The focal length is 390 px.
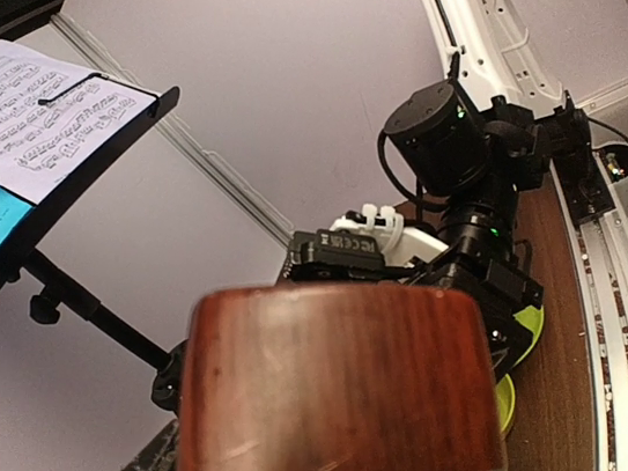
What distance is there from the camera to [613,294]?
364mm

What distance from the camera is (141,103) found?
1.079ft

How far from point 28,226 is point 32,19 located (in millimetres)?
3190

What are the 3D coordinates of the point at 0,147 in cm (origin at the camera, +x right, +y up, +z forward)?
(-25.6, 7.3, 24.2)

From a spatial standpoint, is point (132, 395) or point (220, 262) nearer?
point (132, 395)

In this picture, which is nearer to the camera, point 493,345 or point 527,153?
point 493,345

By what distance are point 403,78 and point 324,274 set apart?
2.070 feet

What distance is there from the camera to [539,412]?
1.131 ft

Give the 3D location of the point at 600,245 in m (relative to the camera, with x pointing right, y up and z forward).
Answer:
(0.378, -0.012, 0.419)

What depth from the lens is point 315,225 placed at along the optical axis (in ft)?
3.543

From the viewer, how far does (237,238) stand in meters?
1.013

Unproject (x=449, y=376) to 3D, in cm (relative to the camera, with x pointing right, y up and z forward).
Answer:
(2.1, -2.2, 5.6)

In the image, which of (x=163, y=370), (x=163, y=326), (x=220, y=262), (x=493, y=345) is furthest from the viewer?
(x=220, y=262)

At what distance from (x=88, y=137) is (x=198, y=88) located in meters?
0.640

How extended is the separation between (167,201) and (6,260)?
0.738 m

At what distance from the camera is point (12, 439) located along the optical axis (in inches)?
18.79

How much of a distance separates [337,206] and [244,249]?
26.8cm

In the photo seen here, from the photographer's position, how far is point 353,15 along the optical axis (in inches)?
25.87

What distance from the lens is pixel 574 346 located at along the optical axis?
0.365 m

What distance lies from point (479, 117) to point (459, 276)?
132mm

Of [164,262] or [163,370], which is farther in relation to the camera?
[164,262]

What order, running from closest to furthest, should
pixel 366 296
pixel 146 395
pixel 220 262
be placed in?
1. pixel 366 296
2. pixel 146 395
3. pixel 220 262

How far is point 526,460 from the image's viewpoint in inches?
12.50
